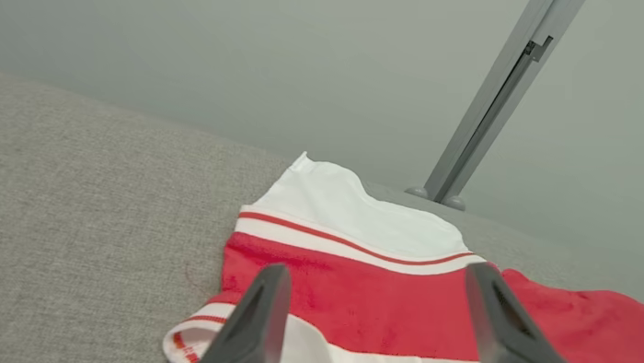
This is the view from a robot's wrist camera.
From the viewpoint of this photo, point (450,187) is seventy-two centimetres away.
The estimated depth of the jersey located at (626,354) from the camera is twenty-five centimetres.
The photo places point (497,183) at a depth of seventy-one centimetres.
